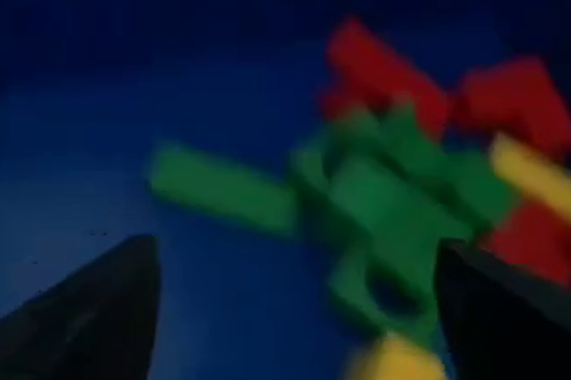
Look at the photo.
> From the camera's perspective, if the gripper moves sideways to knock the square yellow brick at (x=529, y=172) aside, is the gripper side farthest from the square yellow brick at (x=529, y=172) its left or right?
left
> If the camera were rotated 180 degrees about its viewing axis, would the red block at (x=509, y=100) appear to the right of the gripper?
no
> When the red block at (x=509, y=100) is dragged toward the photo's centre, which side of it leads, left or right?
left
